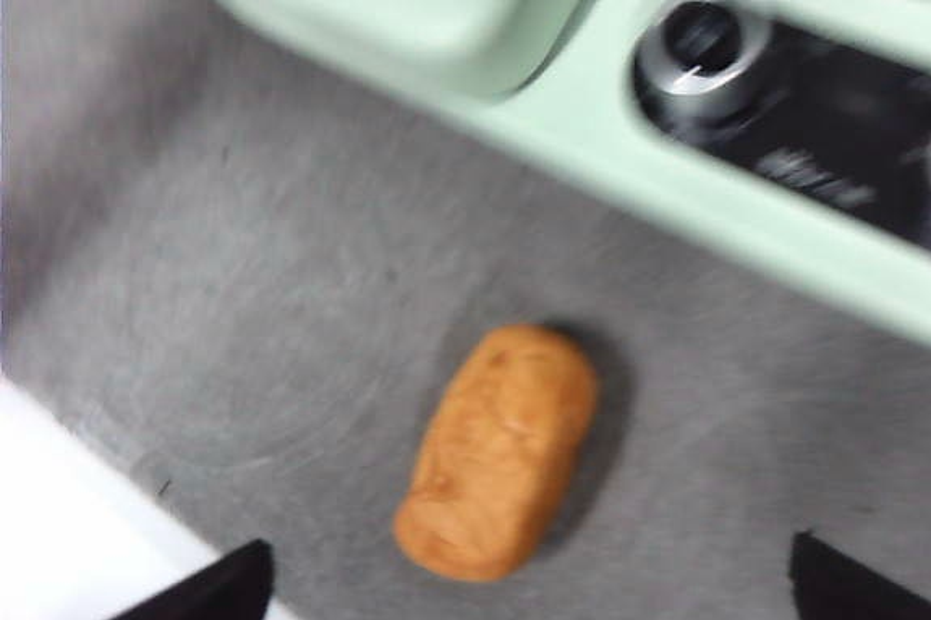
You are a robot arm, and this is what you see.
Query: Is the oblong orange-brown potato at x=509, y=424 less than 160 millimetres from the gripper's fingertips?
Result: Yes.
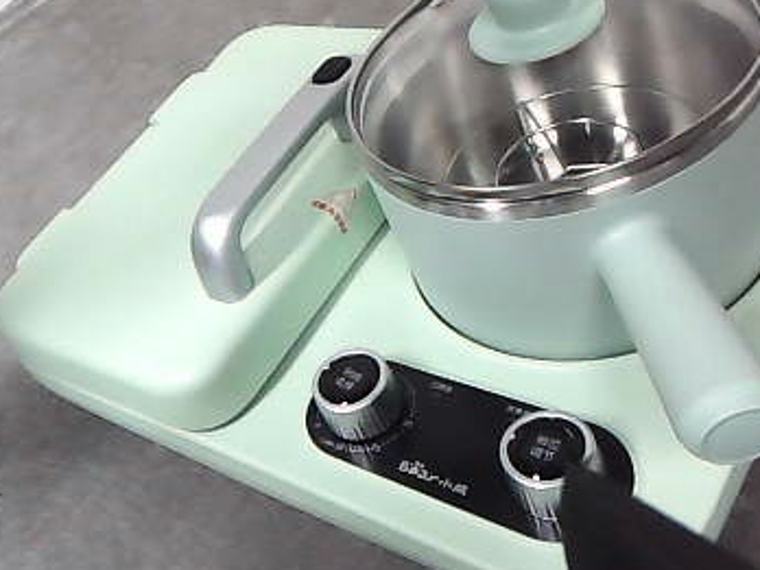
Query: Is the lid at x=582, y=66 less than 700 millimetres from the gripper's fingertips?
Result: Yes.
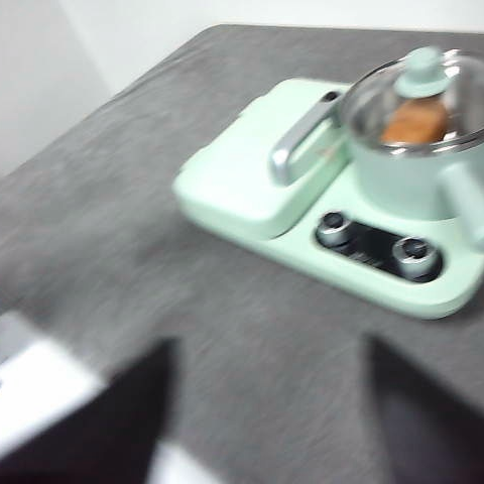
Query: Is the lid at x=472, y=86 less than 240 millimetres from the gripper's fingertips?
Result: No.
